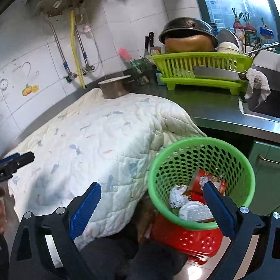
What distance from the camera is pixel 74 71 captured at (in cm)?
63.9

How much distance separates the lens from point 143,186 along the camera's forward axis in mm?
416

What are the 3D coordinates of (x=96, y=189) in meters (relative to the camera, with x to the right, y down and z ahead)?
(-0.038, 0.042, 0.104)

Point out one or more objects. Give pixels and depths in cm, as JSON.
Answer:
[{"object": "crumpled paper ball", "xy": [176, 196], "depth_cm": 38.9}, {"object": "green perforated basket", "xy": [201, 143], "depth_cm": 37.5}]

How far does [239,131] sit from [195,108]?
16.2 cm

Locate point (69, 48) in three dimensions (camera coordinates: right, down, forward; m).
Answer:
(-0.424, -0.536, 0.557)

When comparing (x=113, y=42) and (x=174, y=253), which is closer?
(x=174, y=253)

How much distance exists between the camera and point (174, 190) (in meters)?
0.404

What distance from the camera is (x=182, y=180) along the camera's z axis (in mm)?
458

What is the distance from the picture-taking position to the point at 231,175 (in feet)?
1.054

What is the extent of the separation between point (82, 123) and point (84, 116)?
0.081 metres

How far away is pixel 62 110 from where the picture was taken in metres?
0.628

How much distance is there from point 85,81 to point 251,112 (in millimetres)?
858

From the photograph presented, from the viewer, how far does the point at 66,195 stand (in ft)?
0.800

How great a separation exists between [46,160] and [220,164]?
59.7 centimetres

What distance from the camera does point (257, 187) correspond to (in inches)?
13.69

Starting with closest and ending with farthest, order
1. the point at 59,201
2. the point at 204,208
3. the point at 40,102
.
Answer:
the point at 59,201
the point at 204,208
the point at 40,102

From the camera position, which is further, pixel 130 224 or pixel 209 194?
pixel 130 224
